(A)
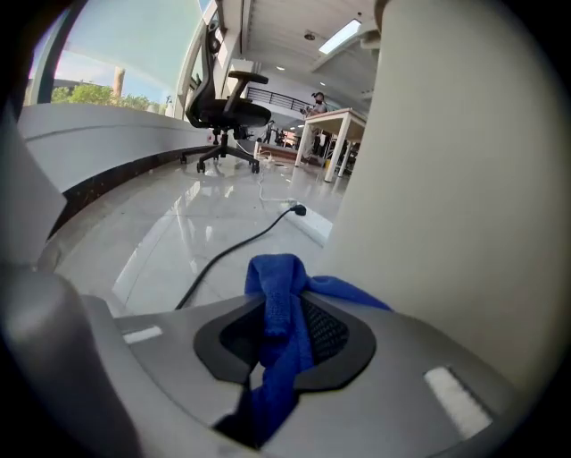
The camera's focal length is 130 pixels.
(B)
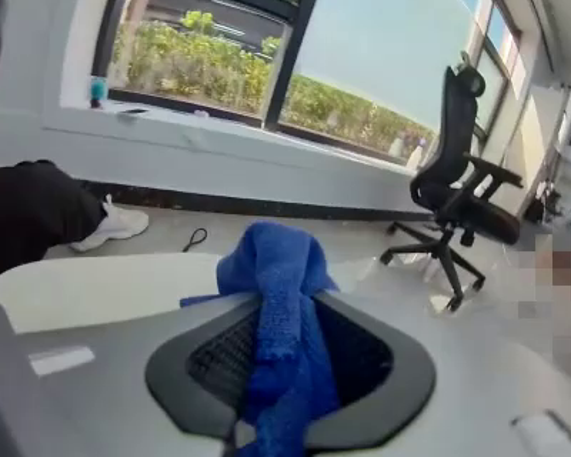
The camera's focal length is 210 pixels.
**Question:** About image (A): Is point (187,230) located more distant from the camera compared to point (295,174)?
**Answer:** no

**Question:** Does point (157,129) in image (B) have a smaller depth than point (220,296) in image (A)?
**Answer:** no

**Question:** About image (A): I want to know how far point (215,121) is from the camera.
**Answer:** 683 millimeters

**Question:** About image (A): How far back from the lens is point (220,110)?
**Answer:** 607 millimeters

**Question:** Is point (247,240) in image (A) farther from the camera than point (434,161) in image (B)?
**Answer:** no

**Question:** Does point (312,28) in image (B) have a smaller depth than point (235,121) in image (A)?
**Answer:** no

